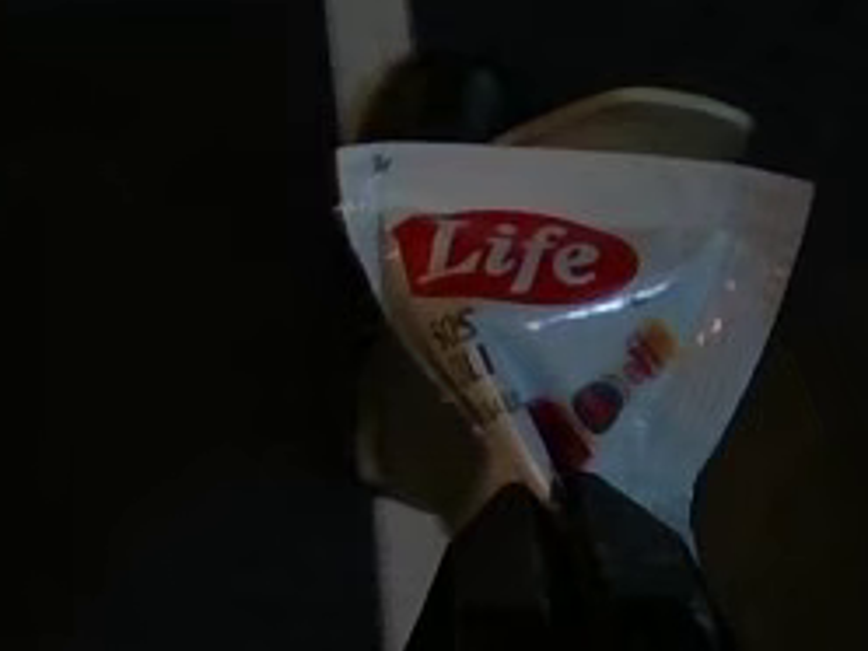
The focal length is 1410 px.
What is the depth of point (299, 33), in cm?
51.0
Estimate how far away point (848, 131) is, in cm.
56.1
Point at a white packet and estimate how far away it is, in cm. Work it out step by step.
Position in the image: (582, 295)
Edges: (356, 252), (754, 363)
Span in the image = √((754 − 356)² + (363 − 252)²) = 413 px
Actual span ≈ 3.6 cm
Distance = focal length × actual span / span in the image = 1410 × 3.6 / 413 = 12.3 cm
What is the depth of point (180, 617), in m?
0.534
